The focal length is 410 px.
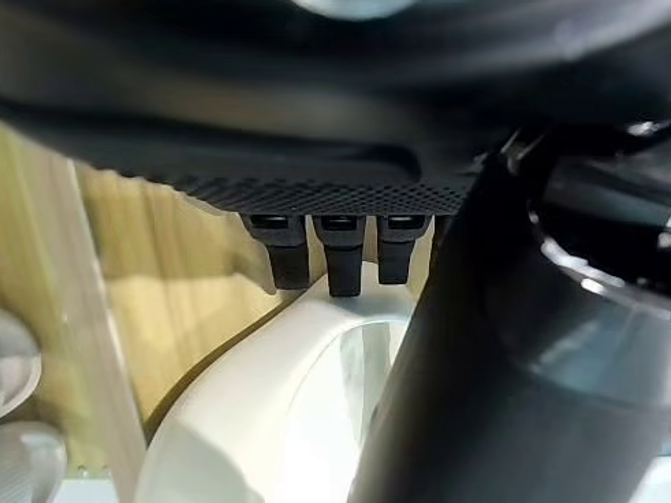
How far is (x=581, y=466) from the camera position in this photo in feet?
0.194

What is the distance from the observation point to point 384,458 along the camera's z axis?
78 millimetres

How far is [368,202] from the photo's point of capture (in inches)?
3.43

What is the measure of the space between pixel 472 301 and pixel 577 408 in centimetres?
2.2

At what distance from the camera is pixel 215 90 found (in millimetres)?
55

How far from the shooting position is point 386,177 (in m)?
0.071

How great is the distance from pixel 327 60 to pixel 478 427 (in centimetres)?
5.8

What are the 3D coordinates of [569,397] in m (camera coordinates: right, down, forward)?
(0.034, 0.021, 0.056)

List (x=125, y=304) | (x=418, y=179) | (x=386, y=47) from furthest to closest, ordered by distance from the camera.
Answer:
(x=125, y=304)
(x=418, y=179)
(x=386, y=47)

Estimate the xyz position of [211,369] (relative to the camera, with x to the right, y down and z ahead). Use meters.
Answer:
(-0.053, 0.051, 0.187)

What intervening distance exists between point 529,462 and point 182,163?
7.1cm

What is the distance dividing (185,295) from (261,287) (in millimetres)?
32

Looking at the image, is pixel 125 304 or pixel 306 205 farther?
pixel 125 304

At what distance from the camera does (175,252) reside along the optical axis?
177 millimetres

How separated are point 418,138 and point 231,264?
0.142 metres

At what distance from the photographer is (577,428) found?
57mm

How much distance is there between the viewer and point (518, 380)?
0.058 m

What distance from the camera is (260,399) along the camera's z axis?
174 mm

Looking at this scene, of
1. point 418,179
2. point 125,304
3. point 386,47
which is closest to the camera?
point 386,47

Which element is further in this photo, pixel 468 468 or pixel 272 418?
pixel 272 418

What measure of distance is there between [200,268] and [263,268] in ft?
0.084

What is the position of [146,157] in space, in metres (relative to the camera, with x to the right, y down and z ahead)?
(-0.028, -0.014, 0.066)
